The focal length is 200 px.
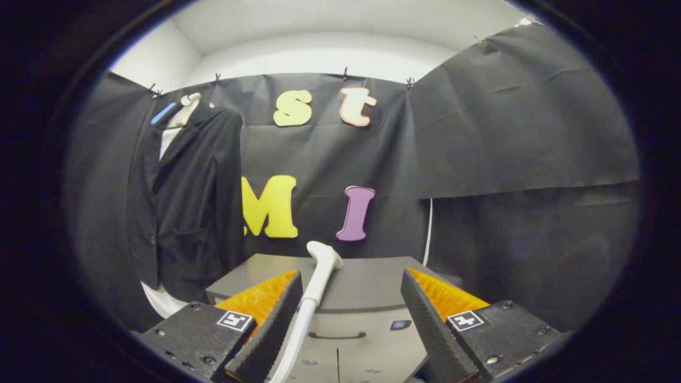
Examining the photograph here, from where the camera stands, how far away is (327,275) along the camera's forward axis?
0.364m

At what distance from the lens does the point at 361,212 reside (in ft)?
3.103

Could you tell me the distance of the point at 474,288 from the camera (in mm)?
526

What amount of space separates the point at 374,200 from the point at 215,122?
0.797 metres

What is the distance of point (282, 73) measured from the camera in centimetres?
89.8

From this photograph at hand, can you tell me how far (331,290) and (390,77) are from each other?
1.184m

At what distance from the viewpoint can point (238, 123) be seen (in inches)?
18.54

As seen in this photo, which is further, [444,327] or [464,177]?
[464,177]

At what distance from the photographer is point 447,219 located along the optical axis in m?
0.752

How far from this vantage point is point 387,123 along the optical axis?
93.8cm

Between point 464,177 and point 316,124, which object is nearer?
point 464,177

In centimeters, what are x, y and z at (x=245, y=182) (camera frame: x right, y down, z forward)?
(-46.9, -5.5, 87.3)

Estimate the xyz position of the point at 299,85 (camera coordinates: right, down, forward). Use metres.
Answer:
(-0.243, -0.681, 0.920)

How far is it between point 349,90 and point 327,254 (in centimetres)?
94.9

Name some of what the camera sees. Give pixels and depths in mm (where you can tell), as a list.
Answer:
- dark jacket (190, 203): 378 mm
- thin white cord (429, 232)

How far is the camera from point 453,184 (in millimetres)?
640

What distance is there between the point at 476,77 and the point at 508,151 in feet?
1.167

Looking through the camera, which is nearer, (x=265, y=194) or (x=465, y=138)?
(x=465, y=138)
